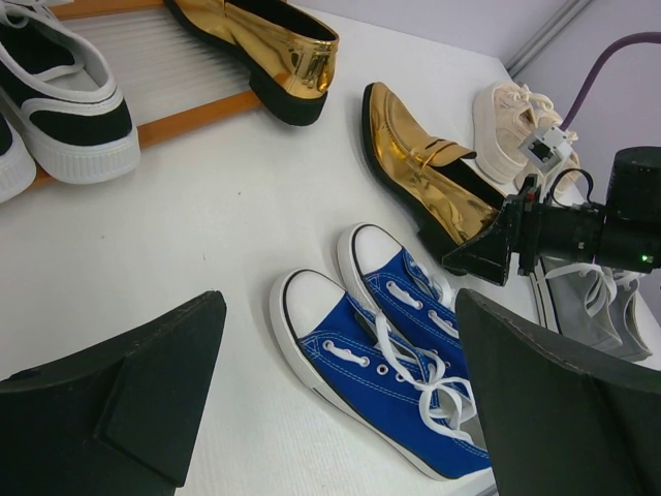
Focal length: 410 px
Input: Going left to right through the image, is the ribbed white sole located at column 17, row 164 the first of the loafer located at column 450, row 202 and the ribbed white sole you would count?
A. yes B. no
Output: A
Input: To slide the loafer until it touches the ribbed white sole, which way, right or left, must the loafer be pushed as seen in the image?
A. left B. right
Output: A
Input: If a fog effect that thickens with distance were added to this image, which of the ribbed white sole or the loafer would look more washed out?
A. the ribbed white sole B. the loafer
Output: B
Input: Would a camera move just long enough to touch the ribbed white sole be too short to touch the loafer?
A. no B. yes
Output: B
